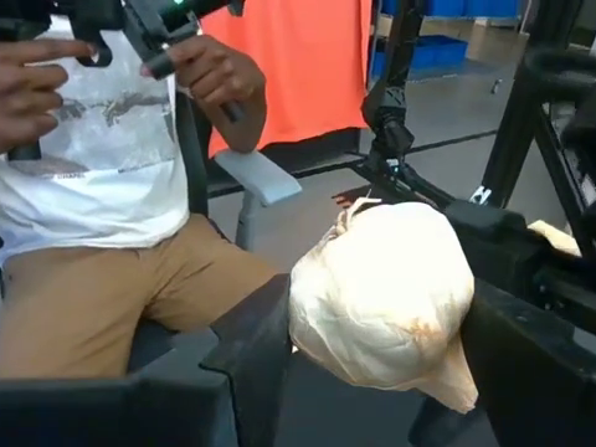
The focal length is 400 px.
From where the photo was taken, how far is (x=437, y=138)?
3.410 meters

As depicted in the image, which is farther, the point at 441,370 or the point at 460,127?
the point at 460,127

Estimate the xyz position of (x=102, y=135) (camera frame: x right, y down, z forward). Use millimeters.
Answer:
(-325, -147, 711)

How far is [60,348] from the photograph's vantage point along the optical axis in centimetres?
62.1

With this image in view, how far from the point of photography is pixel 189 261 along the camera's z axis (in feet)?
2.645

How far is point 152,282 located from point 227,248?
0.158m

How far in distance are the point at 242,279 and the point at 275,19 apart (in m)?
1.940

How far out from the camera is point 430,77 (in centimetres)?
466.2

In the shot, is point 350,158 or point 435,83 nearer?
point 350,158

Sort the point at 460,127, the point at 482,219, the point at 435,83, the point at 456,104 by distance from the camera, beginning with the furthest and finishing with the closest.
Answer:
1. the point at 435,83
2. the point at 456,104
3. the point at 460,127
4. the point at 482,219

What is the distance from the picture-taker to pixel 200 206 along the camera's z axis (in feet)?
3.580

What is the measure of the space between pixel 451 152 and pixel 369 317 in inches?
139.13

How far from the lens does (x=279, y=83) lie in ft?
7.976

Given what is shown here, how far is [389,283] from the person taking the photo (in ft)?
0.284

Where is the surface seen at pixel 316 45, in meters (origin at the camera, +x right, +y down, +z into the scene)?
(0.116, -1.094, 2.481)

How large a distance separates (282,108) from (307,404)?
7.473ft

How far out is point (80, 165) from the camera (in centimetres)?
70.6

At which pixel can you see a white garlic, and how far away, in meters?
(381,314), 0.084 meters
